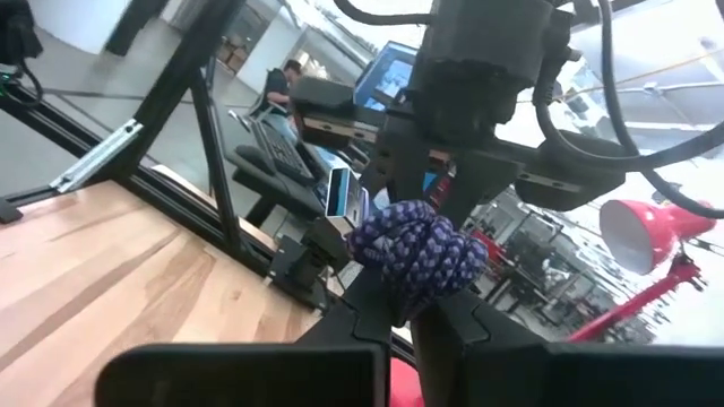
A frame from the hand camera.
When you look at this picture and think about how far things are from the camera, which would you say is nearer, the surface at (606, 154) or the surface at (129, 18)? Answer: Looks like the surface at (606, 154).
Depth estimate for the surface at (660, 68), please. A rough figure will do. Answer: 12 ft from the camera.
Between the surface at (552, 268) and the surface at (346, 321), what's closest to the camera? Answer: Pretty sure it's the surface at (346, 321).
